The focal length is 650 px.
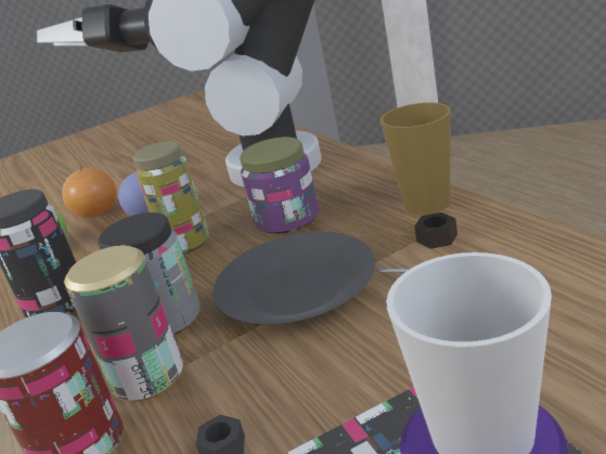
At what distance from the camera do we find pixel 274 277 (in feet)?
2.254

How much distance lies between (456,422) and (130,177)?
2.191 ft

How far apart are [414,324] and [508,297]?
4.9 centimetres

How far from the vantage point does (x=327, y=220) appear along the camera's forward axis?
30.99 inches

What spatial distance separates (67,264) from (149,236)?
164 mm

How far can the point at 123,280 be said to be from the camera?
0.510 meters

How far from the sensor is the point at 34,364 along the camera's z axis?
0.450 m

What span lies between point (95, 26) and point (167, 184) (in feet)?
0.915

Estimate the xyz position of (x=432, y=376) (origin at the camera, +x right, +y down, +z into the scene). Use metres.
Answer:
(0.058, 0.067, 0.294)

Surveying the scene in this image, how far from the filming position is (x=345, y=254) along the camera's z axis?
68.4 centimetres

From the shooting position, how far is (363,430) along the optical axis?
0.456 meters

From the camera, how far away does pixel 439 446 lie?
33.1 cm

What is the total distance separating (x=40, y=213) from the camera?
0.675m

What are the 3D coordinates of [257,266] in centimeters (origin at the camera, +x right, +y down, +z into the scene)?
(-4.9, 4.2, 70.2)

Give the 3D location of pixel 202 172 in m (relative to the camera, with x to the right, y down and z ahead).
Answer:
(-0.160, -0.086, 1.023)

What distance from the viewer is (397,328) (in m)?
0.296

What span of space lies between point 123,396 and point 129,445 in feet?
0.173
